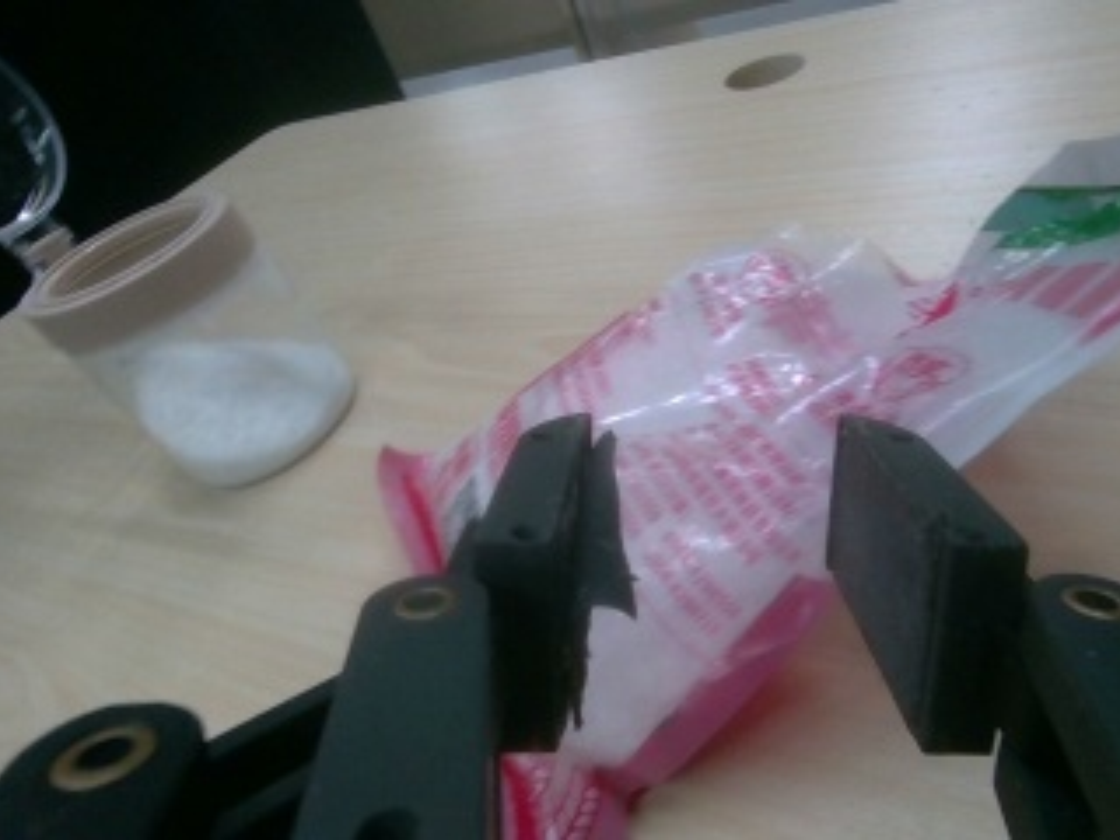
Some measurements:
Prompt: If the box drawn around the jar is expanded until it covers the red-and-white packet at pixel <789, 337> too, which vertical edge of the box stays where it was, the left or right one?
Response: Left

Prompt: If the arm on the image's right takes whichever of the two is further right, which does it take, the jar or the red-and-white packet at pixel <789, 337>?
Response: The red-and-white packet

